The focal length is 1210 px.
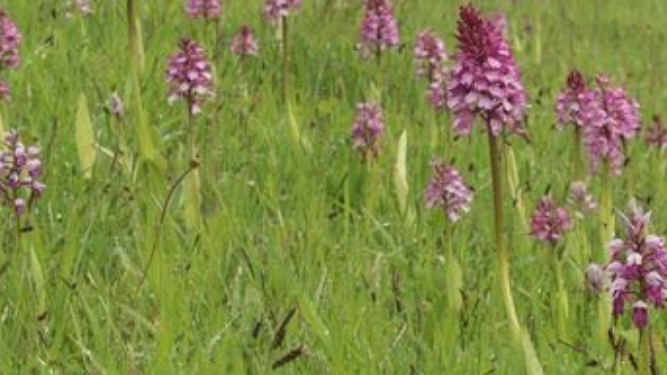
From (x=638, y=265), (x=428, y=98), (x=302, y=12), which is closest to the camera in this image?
(x=638, y=265)

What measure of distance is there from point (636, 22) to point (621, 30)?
0.76 meters

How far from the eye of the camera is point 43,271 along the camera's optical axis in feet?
9.12

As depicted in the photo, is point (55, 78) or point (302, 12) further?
point (302, 12)

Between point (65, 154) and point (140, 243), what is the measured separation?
2.87ft

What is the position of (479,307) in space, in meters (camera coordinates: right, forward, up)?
(0.34, 2.82, -0.28)

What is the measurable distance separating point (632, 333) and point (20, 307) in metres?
1.27

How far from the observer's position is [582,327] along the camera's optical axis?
2880 millimetres

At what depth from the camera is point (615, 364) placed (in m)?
2.19

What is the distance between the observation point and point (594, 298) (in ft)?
9.40

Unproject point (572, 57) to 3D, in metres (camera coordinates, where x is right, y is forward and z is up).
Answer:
(1.54, 7.71, 0.84)

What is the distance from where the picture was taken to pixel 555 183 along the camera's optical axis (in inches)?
161

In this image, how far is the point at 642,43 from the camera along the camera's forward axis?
387 inches

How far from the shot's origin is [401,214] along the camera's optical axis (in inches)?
136

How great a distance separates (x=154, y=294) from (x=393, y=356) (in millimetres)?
563

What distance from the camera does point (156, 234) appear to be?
2764 millimetres

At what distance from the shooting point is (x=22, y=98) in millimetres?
4463

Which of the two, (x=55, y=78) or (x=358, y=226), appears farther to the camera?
(x=55, y=78)

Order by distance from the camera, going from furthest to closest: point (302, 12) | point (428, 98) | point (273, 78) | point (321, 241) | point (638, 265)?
point (302, 12) → point (273, 78) → point (428, 98) → point (321, 241) → point (638, 265)

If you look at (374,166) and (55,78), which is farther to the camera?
(55,78)

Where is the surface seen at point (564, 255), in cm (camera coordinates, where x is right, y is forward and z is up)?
(59, 308, -17)

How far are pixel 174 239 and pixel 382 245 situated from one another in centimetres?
61

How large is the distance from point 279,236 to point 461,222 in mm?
638
